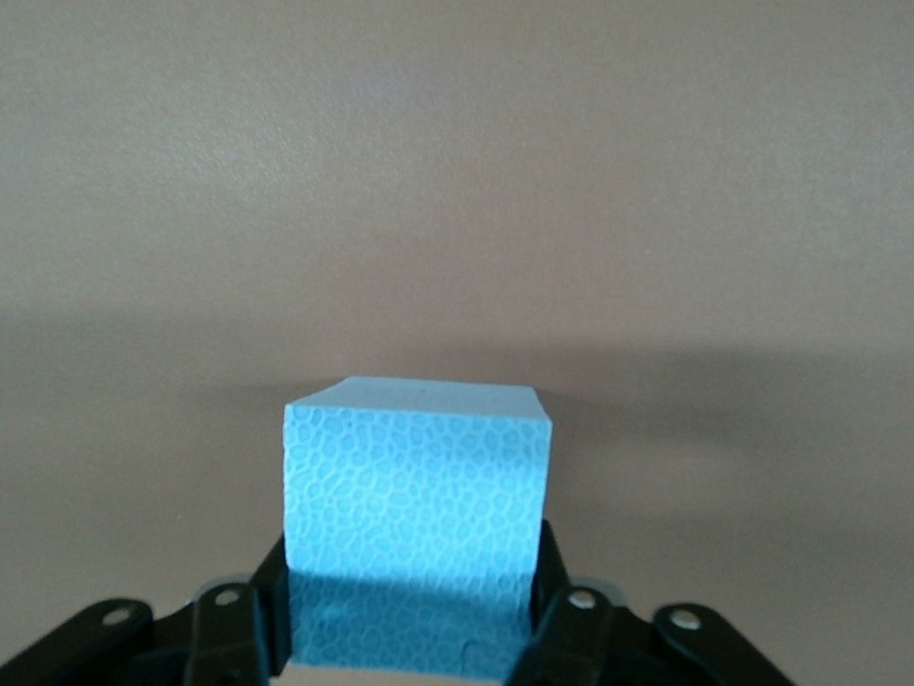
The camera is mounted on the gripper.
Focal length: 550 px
Where is the blue block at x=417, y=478 vertically relative to where my hand is pointing, in the wrist camera image in metres? Just the number. Count up as positive.
0.034

